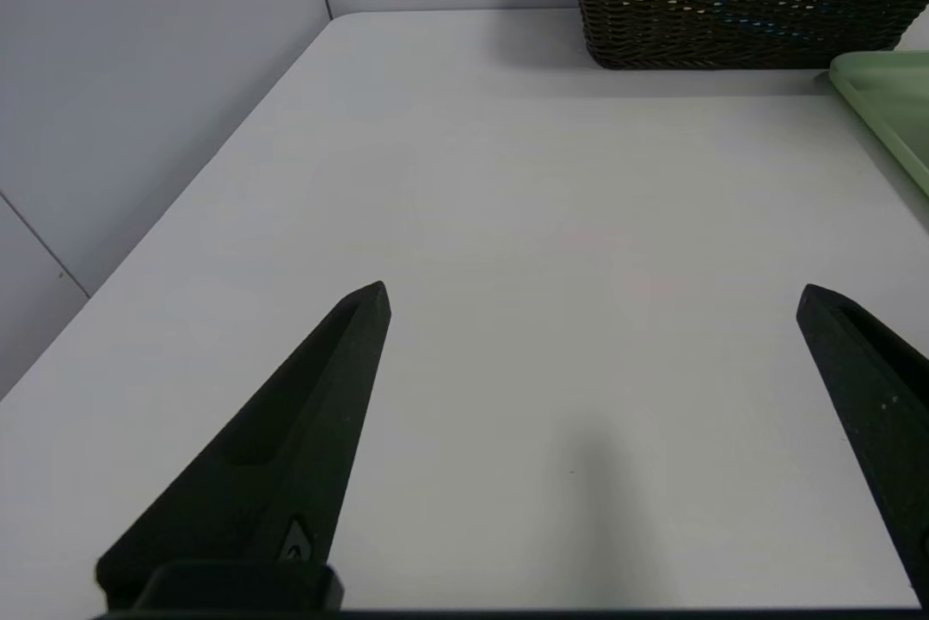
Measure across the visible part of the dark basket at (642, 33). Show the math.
Physical size ~ 23.6 cm
Edges: (585, 34), (901, 34)
Apparent size = 901 - 585 = 316 px
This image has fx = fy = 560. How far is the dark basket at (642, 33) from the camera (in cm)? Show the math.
Depth = focal length * physical size / apparent size = 560 * 23.6 / 316 = 41.8 cm
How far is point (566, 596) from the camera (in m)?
0.16
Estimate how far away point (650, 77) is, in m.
0.43
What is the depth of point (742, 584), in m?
0.17
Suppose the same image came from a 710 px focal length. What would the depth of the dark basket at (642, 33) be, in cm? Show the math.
Depth = focal length * physical size / apparent size = 710 * 23.6 / 316 = 53.0 cm
